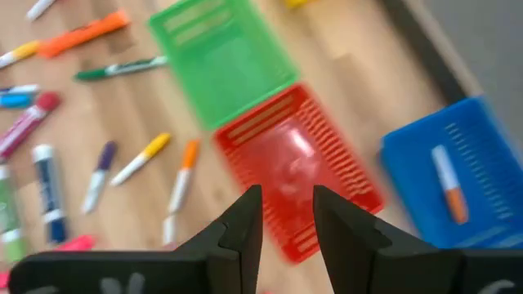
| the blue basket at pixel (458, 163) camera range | 308 mm |
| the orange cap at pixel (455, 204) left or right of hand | right |
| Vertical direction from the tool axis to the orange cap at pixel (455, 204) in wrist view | down |
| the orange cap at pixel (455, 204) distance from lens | 294 mm |
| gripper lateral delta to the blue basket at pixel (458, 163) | 220 mm right |
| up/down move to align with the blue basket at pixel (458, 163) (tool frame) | 70 mm down |
